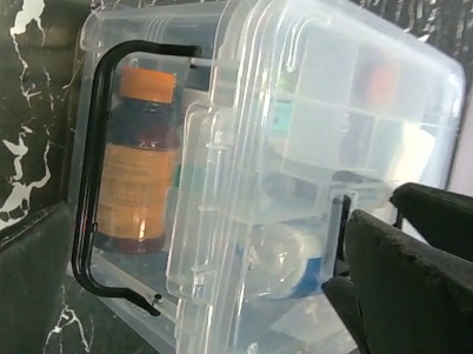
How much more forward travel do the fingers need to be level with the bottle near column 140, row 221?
3.9 cm

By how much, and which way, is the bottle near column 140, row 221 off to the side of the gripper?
Left by 3.3 cm

